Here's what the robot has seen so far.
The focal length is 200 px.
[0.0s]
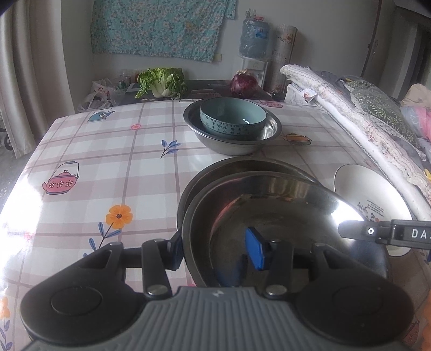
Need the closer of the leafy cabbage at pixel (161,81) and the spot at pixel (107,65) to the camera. The leafy cabbage at pixel (161,81).
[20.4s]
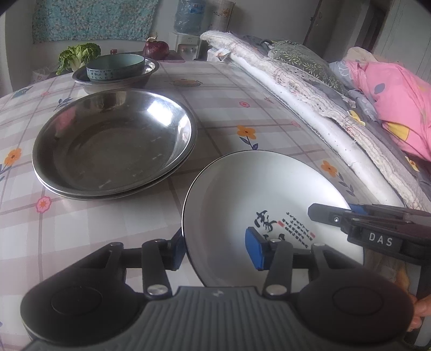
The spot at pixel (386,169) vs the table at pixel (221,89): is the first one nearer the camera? Yes.
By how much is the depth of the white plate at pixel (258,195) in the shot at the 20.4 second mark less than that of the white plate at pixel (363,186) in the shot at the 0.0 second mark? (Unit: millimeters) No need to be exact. 91 millimetres.
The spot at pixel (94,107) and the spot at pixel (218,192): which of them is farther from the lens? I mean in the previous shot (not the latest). The spot at pixel (94,107).
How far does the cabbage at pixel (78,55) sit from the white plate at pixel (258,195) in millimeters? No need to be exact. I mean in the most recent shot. Around 698 millimetres.
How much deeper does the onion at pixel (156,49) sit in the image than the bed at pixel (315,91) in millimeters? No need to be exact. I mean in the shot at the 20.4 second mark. Around 99 millimetres.
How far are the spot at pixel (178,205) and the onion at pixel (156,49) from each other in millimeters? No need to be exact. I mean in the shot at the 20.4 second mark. Around 608 millimetres.
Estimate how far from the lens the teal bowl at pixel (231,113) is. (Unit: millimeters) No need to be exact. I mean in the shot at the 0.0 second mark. Around 361 millimetres.
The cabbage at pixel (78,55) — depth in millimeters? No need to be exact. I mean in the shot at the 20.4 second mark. Around 436 millimetres.
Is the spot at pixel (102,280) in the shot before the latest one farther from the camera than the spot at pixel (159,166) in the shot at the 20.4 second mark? No.
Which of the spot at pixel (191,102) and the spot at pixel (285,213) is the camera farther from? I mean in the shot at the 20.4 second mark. The spot at pixel (191,102).
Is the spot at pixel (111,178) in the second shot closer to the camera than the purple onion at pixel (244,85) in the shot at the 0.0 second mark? Yes.
